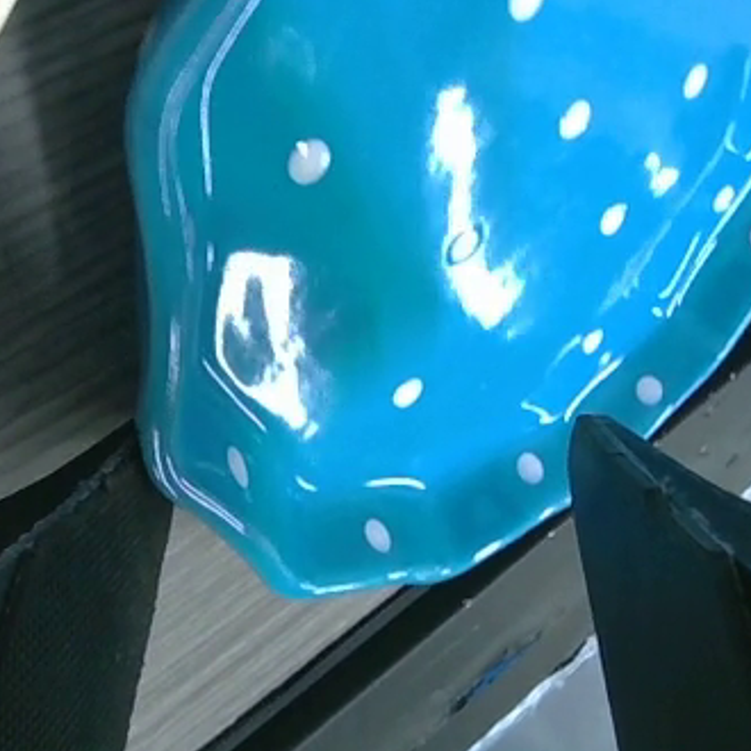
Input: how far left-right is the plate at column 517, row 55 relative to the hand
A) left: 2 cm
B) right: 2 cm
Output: B
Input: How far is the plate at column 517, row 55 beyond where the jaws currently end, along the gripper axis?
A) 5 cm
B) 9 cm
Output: A
